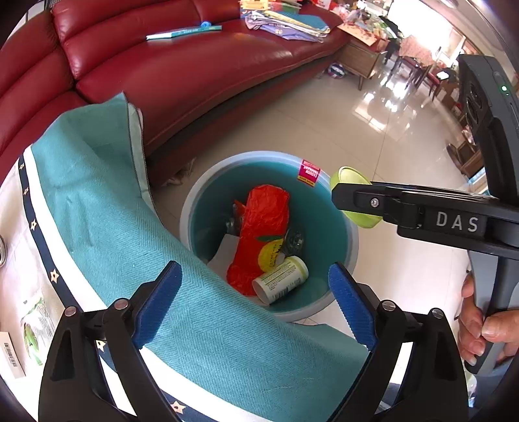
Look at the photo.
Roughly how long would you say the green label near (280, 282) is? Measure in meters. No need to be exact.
I'd put the green label near (280, 282) at 0.10 m.
